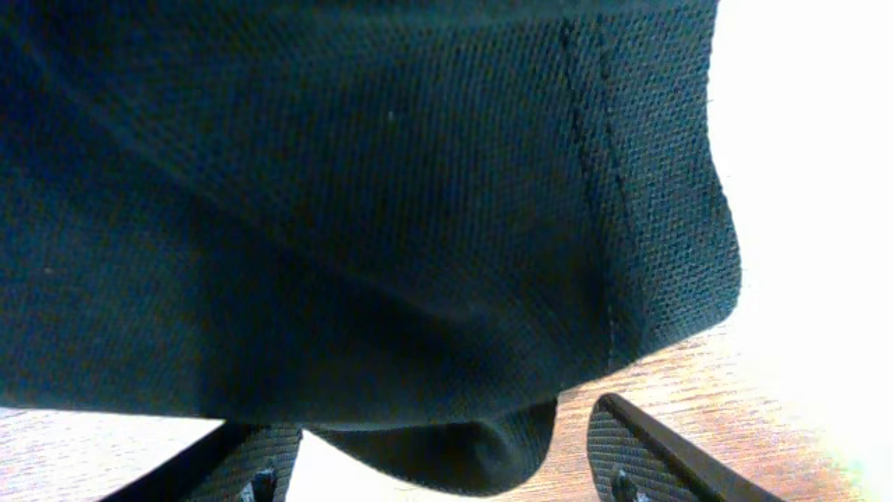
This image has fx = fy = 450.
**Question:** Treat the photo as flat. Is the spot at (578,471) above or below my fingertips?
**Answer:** below

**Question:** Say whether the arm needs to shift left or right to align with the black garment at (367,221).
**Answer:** left

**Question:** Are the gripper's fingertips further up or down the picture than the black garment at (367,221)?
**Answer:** down

